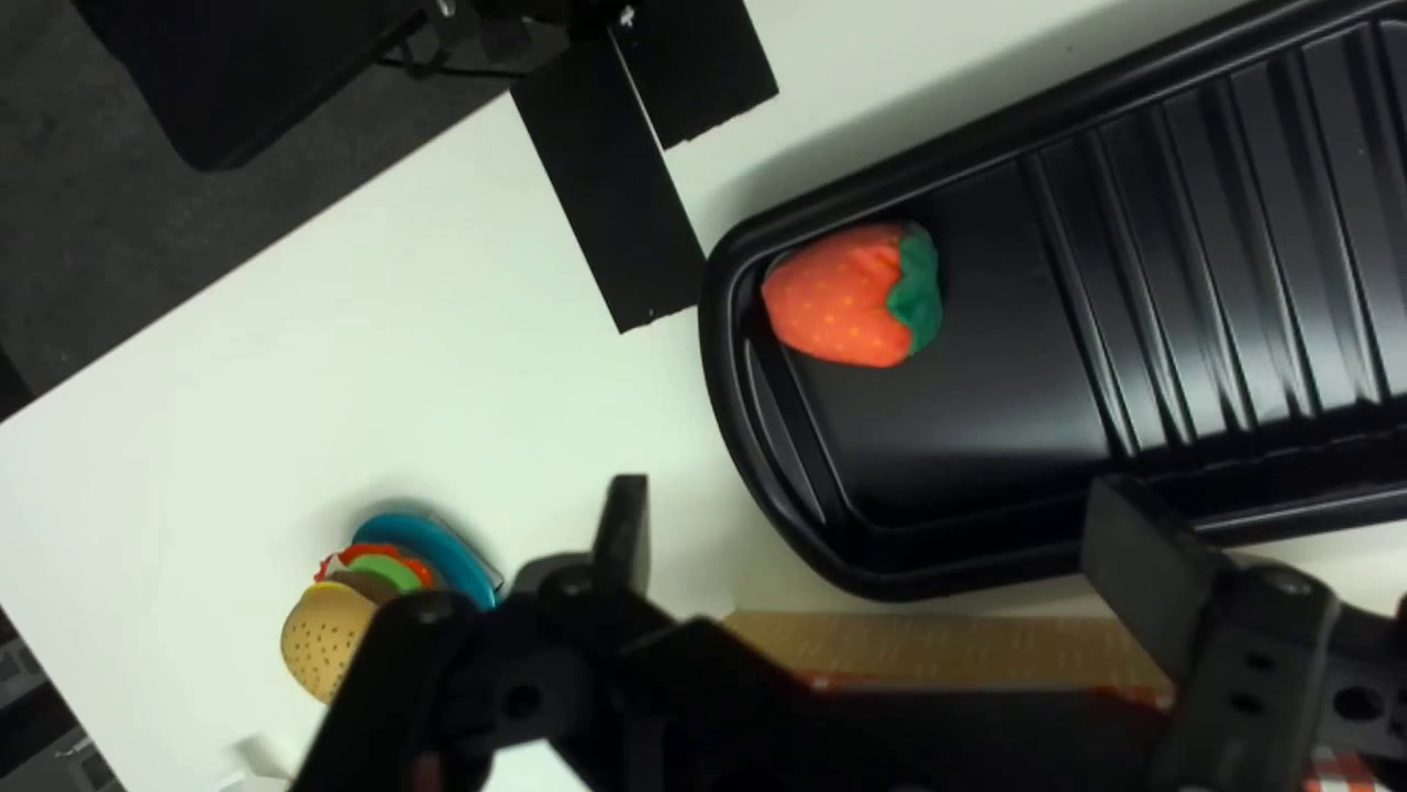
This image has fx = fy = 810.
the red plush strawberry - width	5.6 centimetres
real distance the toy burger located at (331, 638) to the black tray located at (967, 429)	30.4 centimetres
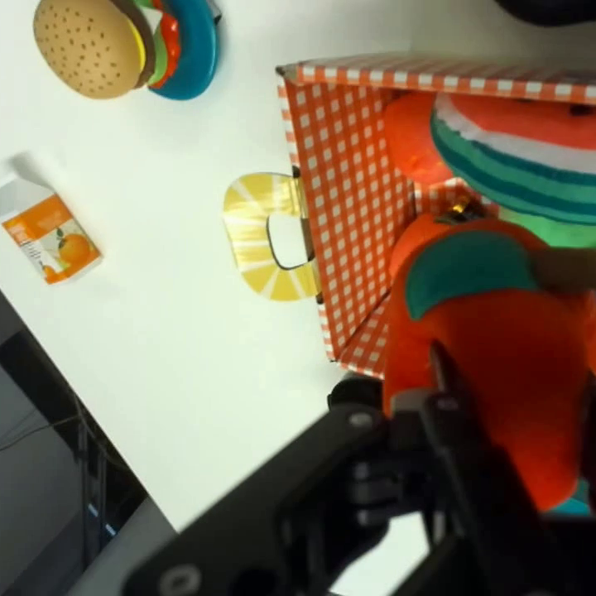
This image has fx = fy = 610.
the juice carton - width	5.5 centimetres
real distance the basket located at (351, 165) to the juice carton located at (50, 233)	37.6 centimetres
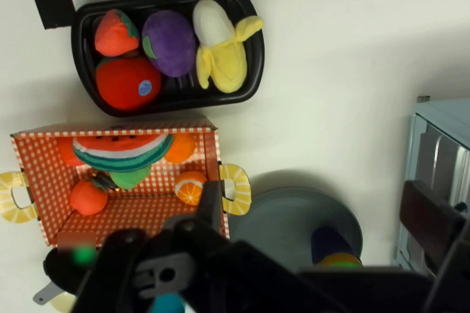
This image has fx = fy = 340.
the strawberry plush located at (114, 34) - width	5.3 centimetres
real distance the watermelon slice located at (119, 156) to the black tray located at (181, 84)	13.7 centimetres
